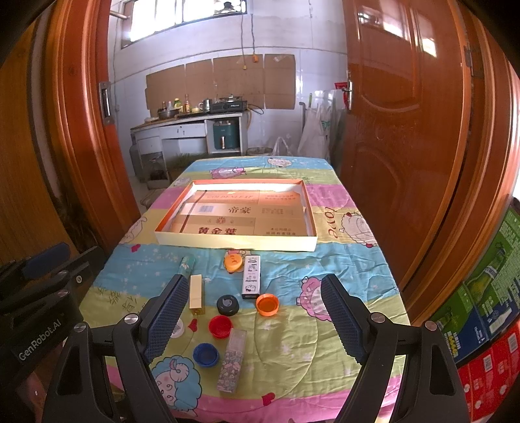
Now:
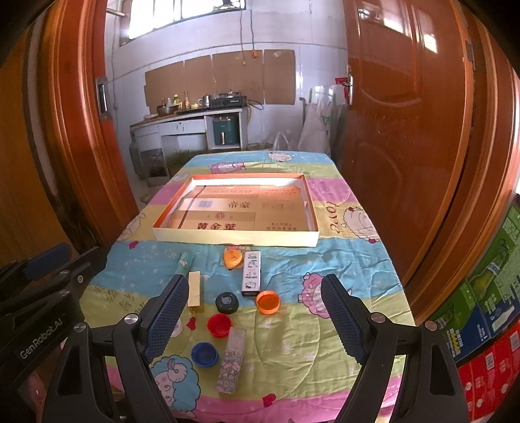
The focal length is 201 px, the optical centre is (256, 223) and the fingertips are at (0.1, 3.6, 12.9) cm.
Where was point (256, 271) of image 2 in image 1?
[255, 274]
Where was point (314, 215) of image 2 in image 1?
[312, 220]
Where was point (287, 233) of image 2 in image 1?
[286, 238]
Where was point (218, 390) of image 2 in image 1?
[219, 389]
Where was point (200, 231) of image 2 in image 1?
[201, 236]
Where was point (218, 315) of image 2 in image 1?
[219, 316]
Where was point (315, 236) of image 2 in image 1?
[314, 241]
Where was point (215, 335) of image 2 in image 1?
[216, 336]
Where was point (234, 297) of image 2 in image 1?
[235, 300]
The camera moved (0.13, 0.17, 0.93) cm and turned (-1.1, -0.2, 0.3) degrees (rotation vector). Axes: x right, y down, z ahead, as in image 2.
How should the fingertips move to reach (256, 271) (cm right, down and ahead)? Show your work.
In image 1: (255, 274)
Lens distortion: small
With the camera's turn undone = (255, 274) rotated by (1.1, 0.2, -0.3) degrees = (256, 270)
Parallax in y = 270 - 271 = -1 px, too small to triangulate
Depth ≈ 28.4 cm
Right of the camera ≈ -0.1 cm
Down from the camera ≈ 6.9 cm
Offset = (right, down, depth) - fingertips = (-0.1, 6.9, 28.4) - (0.1, 3.6, 12.9) = (-0.2, 3.3, 15.5) cm
Between the fingers? no
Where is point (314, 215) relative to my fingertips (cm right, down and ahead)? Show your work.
In image 1: (312, 220)
Lens distortion: small
With the camera's turn undone = (312, 220) rotated by (1.1, 0.2, -0.3) degrees = (313, 216)
Parallax in x = 313 - 314 = -1 px, too small to triangulate
Depth ≈ 35.5 cm
Right of the camera ≈ 10.5 cm
Down from the camera ≈ -1.4 cm
Offset = (right, down, depth) - fingertips = (10.5, -1.4, 35.5) - (0.1, 3.6, 12.9) = (10.4, -5.0, 22.6) cm
Between the fingers? no
